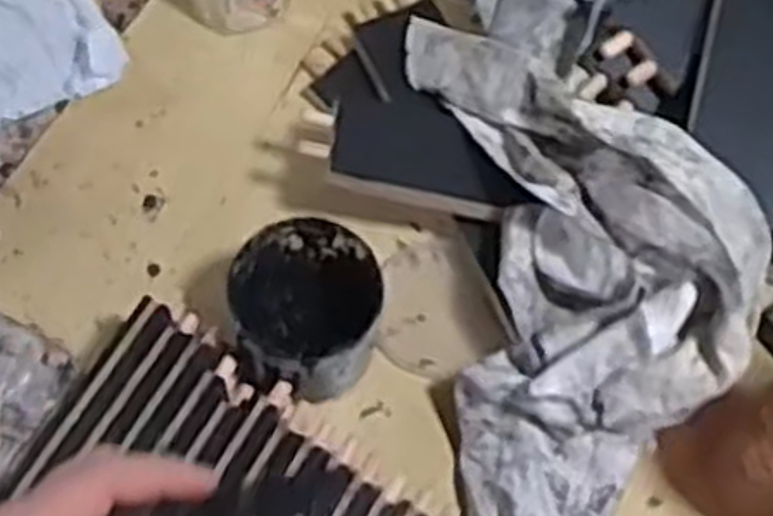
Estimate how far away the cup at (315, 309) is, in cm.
62.1
